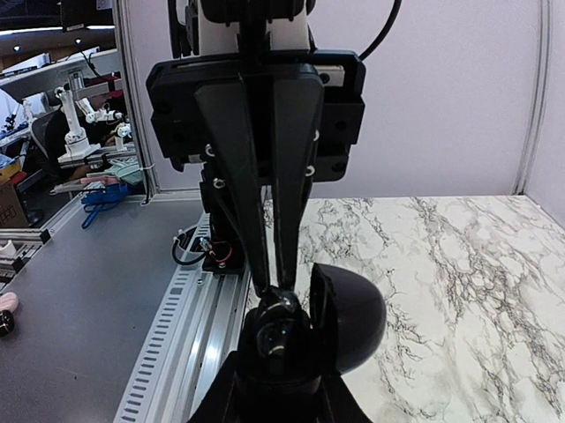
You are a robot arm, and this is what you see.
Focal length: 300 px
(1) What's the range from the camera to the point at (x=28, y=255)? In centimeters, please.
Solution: 52.5 centimeters or so.
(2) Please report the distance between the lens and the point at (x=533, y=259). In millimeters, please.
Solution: About 420 millimeters from the camera.
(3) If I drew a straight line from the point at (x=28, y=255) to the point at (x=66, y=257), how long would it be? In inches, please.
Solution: Roughly 5.1 inches.
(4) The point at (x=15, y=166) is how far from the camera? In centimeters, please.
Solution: Close to 207.0 centimeters.
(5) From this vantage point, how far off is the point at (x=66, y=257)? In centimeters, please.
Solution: The camera is 51.6 centimeters from the point at (x=66, y=257).
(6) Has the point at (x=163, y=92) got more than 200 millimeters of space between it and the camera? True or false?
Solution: false
